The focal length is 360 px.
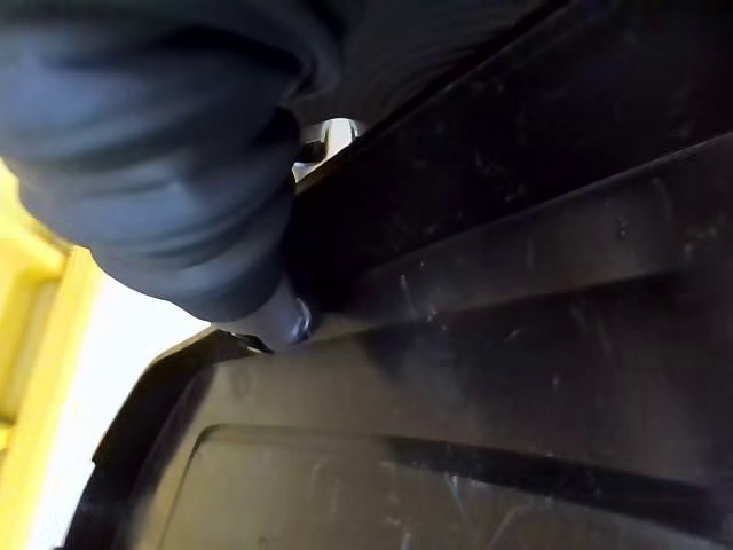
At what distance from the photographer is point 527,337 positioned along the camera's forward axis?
7.9 cm

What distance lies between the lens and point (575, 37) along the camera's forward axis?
0.07 metres

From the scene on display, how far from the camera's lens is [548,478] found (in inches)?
2.65

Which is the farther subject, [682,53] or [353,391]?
[353,391]

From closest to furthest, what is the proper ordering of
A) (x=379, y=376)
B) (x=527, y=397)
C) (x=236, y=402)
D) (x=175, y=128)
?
(x=175, y=128) < (x=527, y=397) < (x=379, y=376) < (x=236, y=402)

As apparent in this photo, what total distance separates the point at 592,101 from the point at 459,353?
62 millimetres

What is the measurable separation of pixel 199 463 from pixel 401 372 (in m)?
0.10

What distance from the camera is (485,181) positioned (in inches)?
3.64

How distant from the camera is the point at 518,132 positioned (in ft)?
0.28

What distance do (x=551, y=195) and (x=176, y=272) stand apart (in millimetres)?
87

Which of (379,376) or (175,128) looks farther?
(379,376)

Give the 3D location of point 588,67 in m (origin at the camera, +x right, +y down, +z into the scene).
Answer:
(0.049, -0.047, 0.075)

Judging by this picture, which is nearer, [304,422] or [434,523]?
[434,523]

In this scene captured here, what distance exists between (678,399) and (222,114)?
0.09 metres

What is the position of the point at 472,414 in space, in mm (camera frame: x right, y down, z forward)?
(28, 27, 82)

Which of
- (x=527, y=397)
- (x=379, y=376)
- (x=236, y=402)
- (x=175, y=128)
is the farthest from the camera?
(x=236, y=402)

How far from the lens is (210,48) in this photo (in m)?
0.05

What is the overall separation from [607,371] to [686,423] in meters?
0.01

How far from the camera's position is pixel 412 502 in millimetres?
83

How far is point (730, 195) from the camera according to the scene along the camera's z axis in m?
0.06

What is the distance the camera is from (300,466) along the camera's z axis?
109 millimetres

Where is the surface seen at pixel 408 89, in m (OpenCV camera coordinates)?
(0.015, -0.051, 0.092)

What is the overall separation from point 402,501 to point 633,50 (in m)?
0.11
